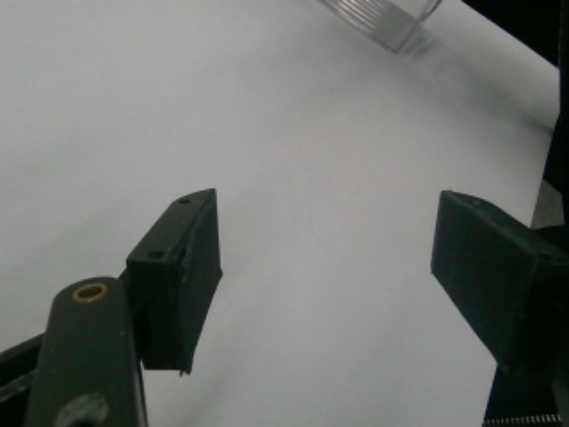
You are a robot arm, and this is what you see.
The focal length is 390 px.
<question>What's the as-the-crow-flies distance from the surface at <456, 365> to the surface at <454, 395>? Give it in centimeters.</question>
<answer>Around 1.5 cm.</answer>
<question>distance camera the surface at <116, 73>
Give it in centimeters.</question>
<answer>The camera is 21.9 cm from the surface at <116, 73>.</answer>
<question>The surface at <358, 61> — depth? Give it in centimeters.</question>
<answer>I'd estimate 31.9 cm.</answer>
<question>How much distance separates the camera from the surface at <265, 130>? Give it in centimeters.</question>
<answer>It's roughly 23.6 cm from the lens.</answer>
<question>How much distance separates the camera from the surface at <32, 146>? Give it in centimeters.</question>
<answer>17.7 cm from the camera.</answer>
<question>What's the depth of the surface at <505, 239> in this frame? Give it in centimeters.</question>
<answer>It's 7.7 cm away.</answer>
